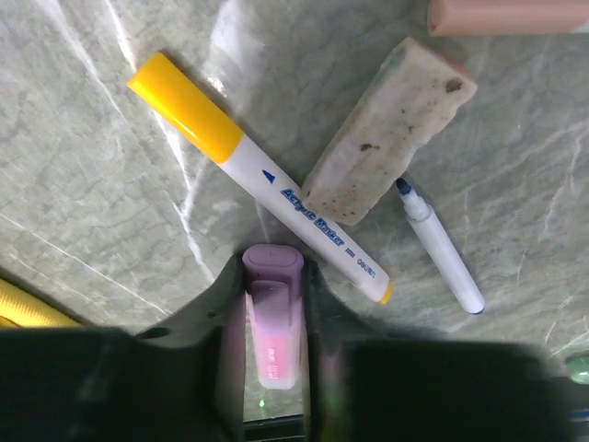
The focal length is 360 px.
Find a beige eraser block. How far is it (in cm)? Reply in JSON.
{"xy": [418, 91], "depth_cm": 8.7}
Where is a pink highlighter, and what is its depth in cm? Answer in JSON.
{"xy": [272, 266], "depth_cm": 13.4}
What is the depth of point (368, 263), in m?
0.142
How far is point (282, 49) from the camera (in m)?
0.091
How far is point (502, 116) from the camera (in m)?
0.102
